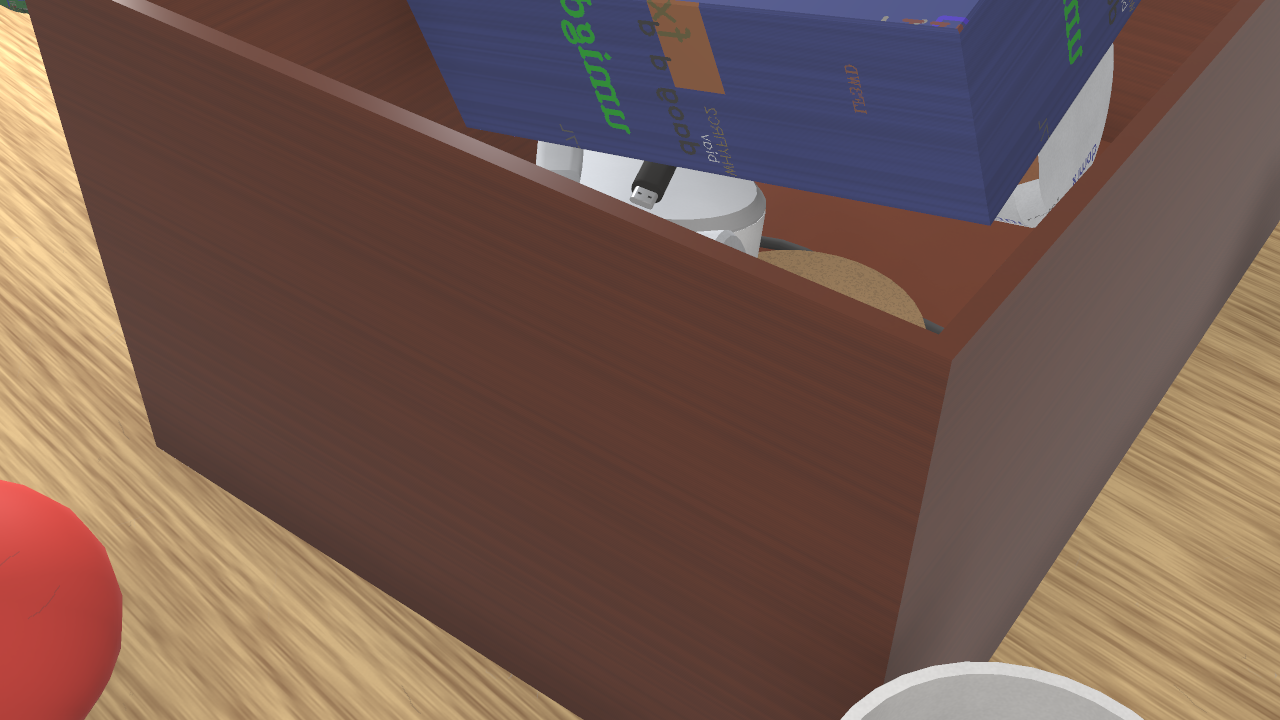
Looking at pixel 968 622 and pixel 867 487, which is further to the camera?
pixel 968 622

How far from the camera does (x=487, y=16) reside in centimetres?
41.8

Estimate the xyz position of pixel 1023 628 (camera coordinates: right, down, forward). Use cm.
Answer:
(11.2, 7.9, 40.1)

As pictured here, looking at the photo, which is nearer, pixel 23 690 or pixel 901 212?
pixel 23 690

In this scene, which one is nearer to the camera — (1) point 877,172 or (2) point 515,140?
(1) point 877,172

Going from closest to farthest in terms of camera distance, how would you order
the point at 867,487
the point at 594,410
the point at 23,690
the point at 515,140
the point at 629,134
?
the point at 867,487
the point at 594,410
the point at 23,690
the point at 629,134
the point at 515,140

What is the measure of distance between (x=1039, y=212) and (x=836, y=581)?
0.709ft

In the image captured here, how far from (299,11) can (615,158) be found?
128 mm

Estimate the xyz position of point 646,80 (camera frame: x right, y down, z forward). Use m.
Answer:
(0.002, -0.081, 0.396)

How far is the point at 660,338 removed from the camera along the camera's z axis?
27.1 centimetres

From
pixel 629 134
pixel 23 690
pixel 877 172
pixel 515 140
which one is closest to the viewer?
pixel 23 690

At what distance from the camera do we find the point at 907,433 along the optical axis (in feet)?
0.802

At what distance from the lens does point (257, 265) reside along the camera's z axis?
35.2cm

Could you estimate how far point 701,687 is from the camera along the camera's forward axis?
0.330 meters

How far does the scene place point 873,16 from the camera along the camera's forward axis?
1.091 ft

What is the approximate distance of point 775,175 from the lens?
39.4 centimetres

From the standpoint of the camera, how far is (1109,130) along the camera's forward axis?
60.3 centimetres

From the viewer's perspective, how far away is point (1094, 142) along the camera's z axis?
474 millimetres

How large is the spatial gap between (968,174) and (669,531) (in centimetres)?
12.4

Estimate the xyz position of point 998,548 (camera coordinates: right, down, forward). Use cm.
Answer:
(8.7, 4.6, 33.4)

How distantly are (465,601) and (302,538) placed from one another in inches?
2.81

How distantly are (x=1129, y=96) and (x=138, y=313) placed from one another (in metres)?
0.414

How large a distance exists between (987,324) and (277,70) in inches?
6.47
